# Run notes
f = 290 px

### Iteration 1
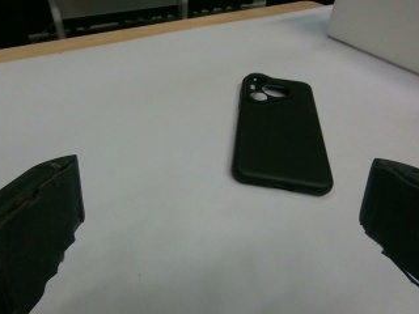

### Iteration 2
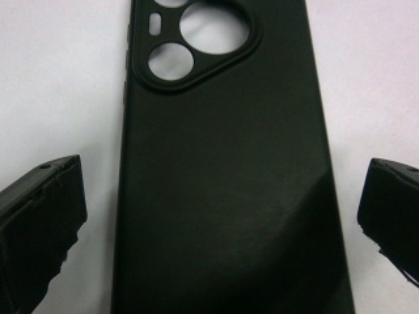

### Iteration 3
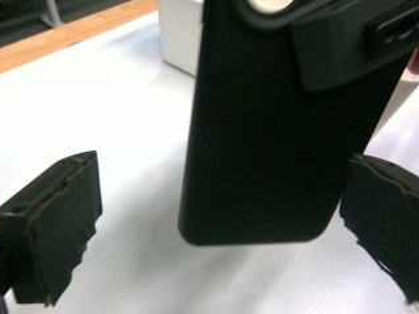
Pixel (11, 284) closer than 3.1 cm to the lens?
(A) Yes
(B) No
B
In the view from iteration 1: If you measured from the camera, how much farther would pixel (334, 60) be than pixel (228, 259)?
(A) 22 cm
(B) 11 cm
A
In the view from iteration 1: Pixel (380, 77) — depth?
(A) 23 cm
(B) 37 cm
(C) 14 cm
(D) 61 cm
B
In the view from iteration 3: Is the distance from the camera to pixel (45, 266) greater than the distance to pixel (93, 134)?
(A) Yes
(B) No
B
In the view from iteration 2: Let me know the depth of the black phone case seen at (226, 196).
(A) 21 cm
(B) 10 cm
B
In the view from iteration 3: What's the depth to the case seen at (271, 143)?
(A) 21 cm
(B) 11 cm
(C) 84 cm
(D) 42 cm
B
